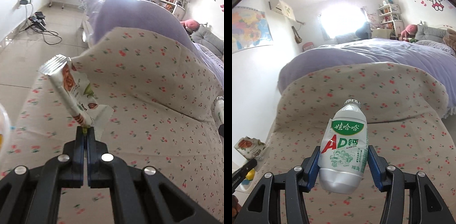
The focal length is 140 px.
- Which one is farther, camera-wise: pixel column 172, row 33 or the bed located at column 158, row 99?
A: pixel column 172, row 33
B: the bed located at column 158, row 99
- B
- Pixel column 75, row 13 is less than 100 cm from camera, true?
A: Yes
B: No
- B
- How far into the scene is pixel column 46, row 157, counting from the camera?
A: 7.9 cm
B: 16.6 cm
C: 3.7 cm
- B
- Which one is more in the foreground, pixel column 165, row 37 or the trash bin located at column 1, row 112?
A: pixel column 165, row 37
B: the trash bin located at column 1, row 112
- B
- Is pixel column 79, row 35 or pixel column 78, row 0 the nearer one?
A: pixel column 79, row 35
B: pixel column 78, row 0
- A
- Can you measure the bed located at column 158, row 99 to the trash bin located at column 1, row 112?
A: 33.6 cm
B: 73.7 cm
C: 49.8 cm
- A
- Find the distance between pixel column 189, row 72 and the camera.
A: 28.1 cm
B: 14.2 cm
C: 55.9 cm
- A
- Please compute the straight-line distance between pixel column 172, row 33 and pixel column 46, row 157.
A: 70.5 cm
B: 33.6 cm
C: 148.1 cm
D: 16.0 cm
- B
